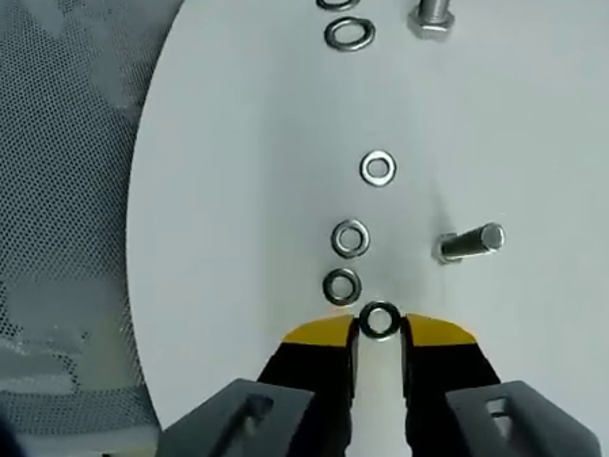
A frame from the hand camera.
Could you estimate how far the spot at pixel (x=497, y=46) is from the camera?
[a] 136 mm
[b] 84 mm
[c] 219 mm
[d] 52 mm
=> [a]
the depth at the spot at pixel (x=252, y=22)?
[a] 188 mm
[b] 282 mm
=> [a]
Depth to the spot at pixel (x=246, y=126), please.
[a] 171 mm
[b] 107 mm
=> [a]
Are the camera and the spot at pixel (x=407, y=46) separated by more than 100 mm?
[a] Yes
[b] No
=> [a]
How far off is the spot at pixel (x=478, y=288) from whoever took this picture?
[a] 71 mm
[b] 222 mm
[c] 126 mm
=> [c]
